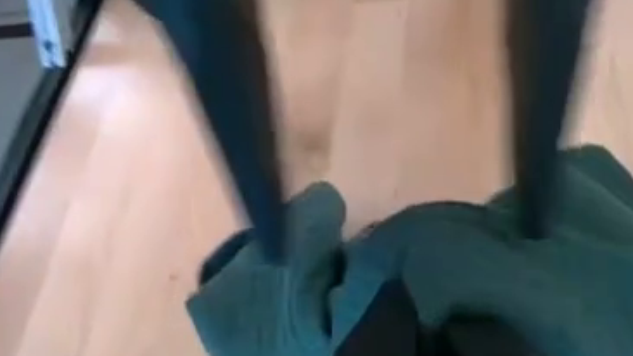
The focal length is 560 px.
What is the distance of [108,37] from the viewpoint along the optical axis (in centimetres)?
51.9

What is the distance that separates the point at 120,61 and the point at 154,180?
14.0 centimetres

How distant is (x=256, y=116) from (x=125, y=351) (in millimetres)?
277

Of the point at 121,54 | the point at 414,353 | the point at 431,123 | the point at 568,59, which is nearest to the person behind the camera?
the point at 414,353

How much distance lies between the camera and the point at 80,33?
52.5 centimetres

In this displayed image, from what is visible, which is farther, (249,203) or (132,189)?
(132,189)

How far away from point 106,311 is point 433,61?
282 mm

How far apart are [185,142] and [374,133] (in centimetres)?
14.1

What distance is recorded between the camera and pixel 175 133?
43.4 cm

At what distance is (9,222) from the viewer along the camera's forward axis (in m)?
0.424

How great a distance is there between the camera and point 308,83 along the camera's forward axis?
0.429m

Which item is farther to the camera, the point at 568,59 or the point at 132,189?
the point at 132,189

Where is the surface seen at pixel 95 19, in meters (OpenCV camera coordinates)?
(-0.198, -0.142, 0.535)

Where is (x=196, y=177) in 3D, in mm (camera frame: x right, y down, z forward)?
(-84, 0, 406)

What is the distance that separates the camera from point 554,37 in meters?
0.109

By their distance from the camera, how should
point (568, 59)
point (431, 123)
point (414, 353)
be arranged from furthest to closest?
point (431, 123)
point (568, 59)
point (414, 353)

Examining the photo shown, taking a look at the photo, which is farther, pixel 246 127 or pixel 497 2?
pixel 497 2

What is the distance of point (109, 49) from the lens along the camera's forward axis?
509mm

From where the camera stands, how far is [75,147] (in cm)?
45.2

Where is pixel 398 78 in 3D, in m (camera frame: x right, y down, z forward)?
(0.061, -0.072, 0.410)

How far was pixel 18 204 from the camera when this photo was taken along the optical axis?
1.419 ft

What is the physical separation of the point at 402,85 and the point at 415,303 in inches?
13.05
